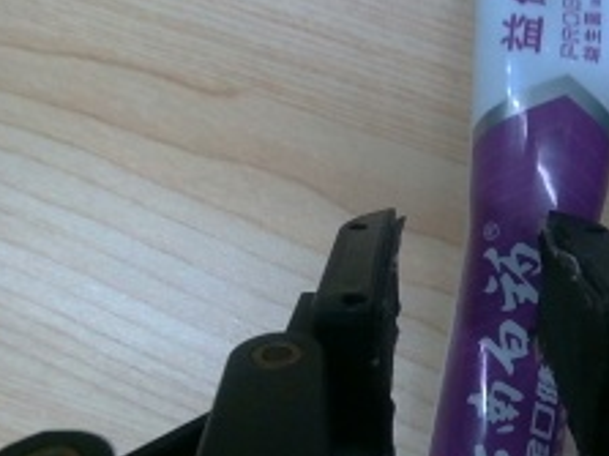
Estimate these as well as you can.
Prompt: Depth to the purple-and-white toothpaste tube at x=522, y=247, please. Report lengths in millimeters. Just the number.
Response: 102

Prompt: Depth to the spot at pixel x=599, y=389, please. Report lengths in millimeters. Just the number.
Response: 69

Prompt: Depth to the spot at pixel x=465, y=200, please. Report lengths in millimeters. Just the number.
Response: 138

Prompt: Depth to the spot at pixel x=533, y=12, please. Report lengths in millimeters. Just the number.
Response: 115

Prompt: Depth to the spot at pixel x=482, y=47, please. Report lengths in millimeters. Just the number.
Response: 120

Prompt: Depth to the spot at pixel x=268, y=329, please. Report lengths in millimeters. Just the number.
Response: 152

